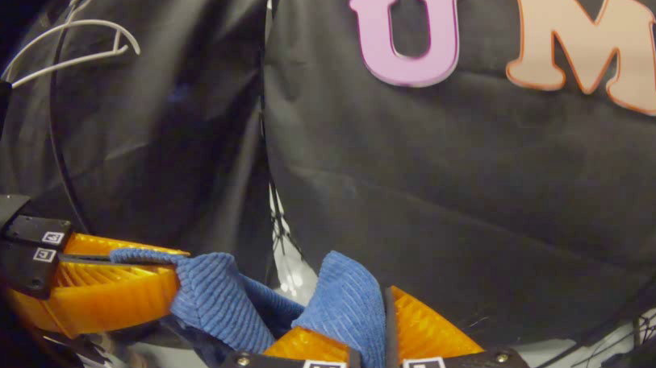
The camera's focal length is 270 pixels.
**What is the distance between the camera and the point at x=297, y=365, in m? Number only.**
0.069

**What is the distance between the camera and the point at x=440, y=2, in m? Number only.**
0.348

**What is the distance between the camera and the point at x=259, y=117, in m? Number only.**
0.732

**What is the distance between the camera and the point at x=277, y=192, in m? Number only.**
0.800

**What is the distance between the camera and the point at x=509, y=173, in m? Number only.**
0.387

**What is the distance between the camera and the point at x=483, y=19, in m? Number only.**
0.313

